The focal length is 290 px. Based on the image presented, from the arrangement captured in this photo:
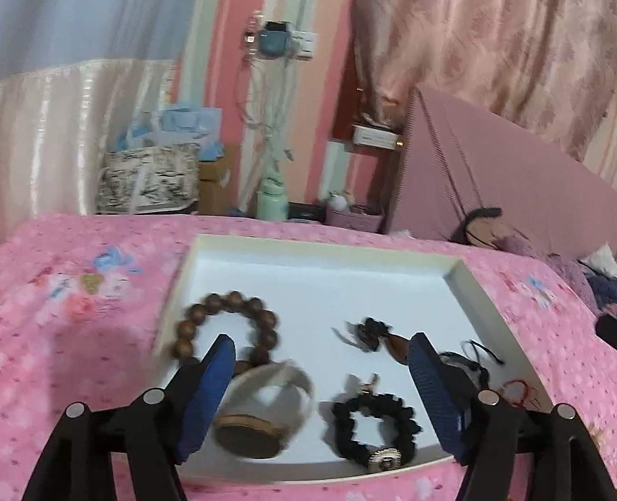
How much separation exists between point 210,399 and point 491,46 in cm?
123.8

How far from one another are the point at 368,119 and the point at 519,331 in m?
0.85

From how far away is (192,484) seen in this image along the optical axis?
5.15 inches

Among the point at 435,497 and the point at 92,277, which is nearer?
the point at 435,497

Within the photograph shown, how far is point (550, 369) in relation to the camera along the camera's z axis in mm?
239

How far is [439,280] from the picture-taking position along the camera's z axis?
36.5cm

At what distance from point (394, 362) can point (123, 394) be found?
23.0 cm

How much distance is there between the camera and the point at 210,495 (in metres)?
0.13

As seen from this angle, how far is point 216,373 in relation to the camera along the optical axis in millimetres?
92

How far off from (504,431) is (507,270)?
0.45 metres

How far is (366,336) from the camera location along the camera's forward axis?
0.833 feet

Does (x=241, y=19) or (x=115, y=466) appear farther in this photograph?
(x=241, y=19)

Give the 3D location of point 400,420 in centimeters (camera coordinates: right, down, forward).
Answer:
(6.6, 12.4, 18.3)

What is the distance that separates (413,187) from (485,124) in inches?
15.95

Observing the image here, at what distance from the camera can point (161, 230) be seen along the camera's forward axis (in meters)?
0.34

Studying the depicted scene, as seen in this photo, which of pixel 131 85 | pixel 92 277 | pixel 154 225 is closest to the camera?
pixel 92 277

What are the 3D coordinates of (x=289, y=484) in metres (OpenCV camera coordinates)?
(-0.014, 0.146, 0.142)

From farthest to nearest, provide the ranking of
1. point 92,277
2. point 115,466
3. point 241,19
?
point 241,19 → point 92,277 → point 115,466

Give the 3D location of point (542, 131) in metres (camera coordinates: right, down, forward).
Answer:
(1.071, -0.571, 0.964)

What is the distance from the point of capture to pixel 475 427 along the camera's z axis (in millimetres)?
60

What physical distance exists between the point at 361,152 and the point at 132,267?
89.2 centimetres

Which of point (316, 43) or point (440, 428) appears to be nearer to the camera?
point (440, 428)

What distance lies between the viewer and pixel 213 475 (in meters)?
0.14
